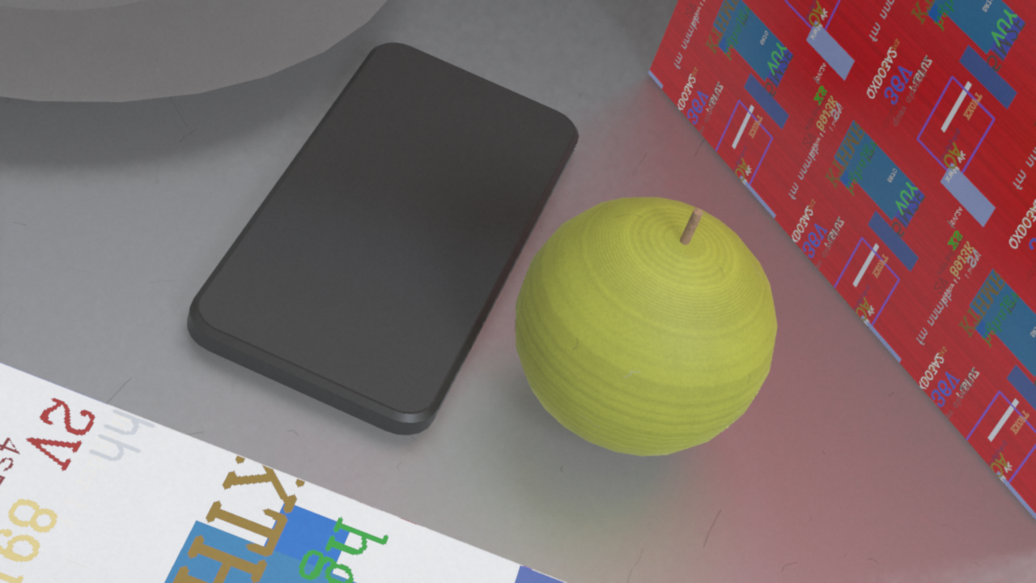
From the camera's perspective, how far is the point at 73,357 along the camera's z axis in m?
0.459

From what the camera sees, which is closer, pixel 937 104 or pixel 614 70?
pixel 937 104

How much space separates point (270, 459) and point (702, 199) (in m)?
0.177

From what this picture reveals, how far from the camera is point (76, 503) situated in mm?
238

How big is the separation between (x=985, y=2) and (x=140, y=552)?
1.048 feet

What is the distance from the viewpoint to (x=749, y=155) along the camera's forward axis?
1.880 feet

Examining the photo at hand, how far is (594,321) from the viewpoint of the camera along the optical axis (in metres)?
0.447

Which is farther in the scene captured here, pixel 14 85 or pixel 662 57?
pixel 662 57

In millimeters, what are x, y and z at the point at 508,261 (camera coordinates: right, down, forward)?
(-3, -8, 514)

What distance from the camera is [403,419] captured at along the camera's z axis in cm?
46.5

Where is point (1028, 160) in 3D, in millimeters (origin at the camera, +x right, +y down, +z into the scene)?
(133, -34, 484)

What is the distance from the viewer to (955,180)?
50.6 centimetres

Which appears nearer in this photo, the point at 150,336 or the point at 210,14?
the point at 150,336

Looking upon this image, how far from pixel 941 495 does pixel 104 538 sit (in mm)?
321

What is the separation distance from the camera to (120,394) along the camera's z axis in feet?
1.494

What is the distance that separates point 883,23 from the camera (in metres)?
0.515

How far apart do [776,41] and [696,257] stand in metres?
0.122

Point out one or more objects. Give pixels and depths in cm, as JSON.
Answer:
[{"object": "phone", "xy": [387, 239], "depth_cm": 50.7}]
